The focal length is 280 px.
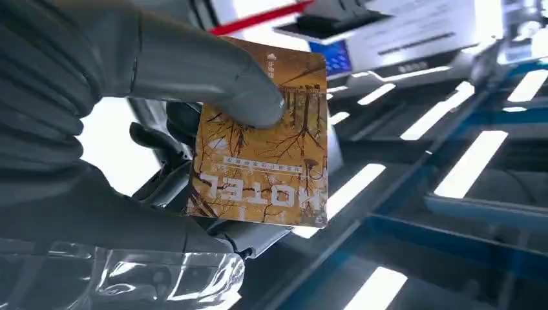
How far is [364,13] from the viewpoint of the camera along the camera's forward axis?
1.191 m

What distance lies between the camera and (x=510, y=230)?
1.846m

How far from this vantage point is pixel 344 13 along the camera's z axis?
1.135 m

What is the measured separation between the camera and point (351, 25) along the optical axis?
44.93 inches
